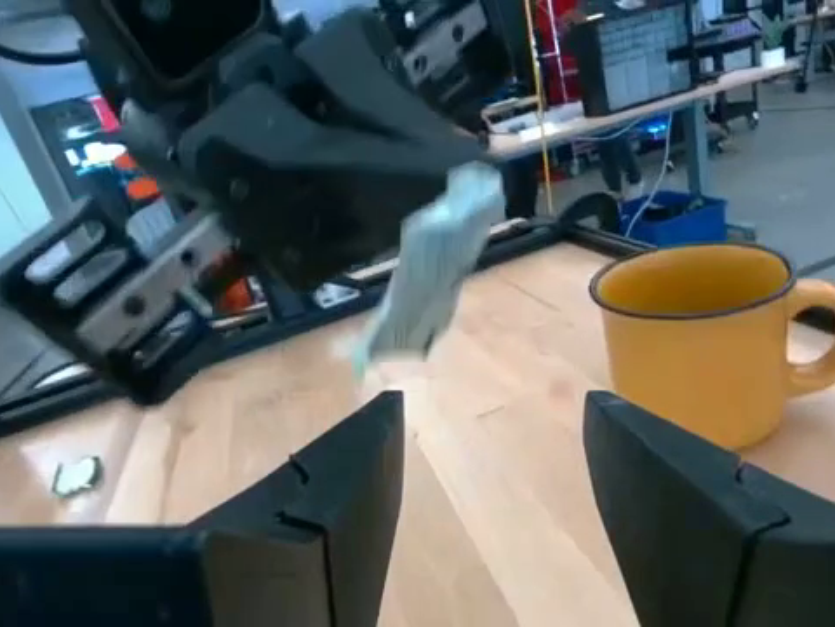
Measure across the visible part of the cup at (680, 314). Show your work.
Real size ≈ 14.6 cm
Endpoints: (597, 273), (825, 388)
Size in the image = sqrt((825 - 597)^2 + (388 - 273)^2) = 255 px
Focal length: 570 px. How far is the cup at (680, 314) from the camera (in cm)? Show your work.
Distance from the camera = focal length * real size / size in the image = 570 * 14.6 / 255 = 32.6 cm
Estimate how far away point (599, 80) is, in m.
2.367
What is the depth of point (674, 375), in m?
0.309
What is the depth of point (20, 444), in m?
0.568
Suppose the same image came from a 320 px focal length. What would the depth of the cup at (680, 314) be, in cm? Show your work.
Distance from the camera = focal length * real size / size in the image = 320 * 14.6 / 255 = 18.3 cm
